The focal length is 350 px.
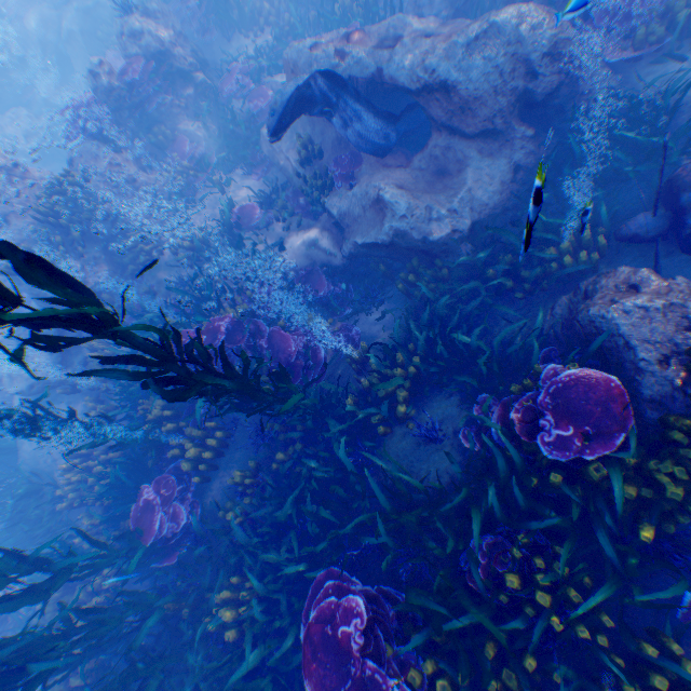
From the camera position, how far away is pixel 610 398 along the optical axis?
12.8 feet

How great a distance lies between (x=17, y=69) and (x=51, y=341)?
23.2 meters

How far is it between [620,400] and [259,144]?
11.1 metres

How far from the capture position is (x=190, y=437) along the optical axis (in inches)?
288

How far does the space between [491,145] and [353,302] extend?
423cm

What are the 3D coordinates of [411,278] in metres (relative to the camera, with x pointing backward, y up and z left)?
(-7.25, 1.42, -1.39)

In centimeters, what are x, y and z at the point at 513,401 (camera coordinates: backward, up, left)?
(-491, -79, -238)

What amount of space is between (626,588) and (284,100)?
8490mm

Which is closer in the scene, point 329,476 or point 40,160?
point 329,476

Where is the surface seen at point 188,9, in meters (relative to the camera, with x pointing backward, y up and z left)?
(-10.66, 10.37, 4.85)

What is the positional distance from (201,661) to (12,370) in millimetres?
8955

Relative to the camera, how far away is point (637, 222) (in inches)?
213

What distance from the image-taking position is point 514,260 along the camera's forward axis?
21.6 ft

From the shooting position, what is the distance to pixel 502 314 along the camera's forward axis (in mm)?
6363

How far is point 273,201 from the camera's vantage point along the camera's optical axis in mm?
9688

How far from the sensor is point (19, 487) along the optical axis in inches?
358

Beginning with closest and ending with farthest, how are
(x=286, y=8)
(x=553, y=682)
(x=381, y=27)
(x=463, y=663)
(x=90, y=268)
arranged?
(x=463, y=663) → (x=553, y=682) → (x=381, y=27) → (x=90, y=268) → (x=286, y=8)

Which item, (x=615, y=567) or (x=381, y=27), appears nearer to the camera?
(x=615, y=567)

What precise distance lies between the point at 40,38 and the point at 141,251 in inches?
619

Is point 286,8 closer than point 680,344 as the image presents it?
No

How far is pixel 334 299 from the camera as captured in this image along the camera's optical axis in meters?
8.53

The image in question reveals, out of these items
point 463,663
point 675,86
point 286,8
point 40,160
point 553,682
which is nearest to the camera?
point 463,663

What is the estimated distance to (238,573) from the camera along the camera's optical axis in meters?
5.89
